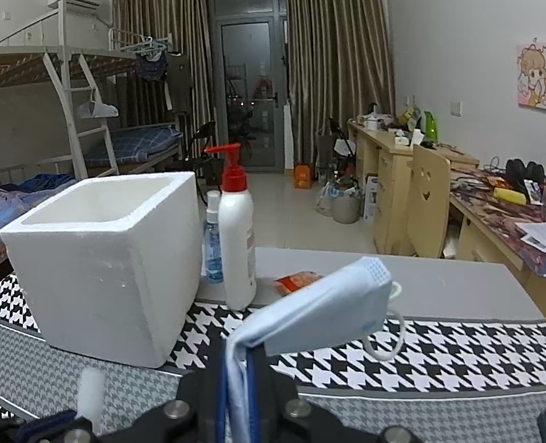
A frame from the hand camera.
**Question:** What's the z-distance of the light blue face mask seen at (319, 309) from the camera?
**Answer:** Looks like 0.122 m.

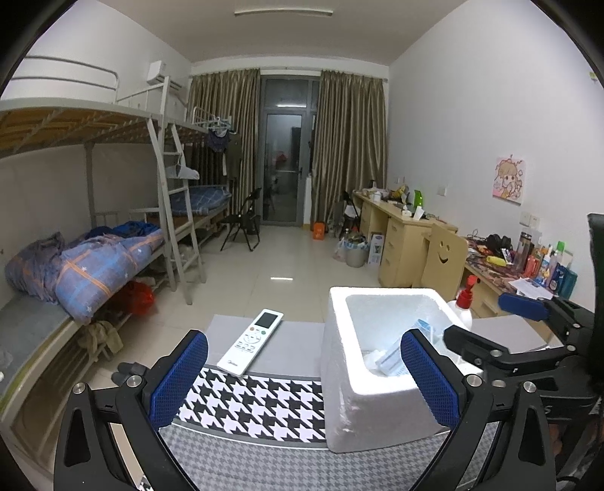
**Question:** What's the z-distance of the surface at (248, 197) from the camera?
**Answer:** Looks like 2.575 m.

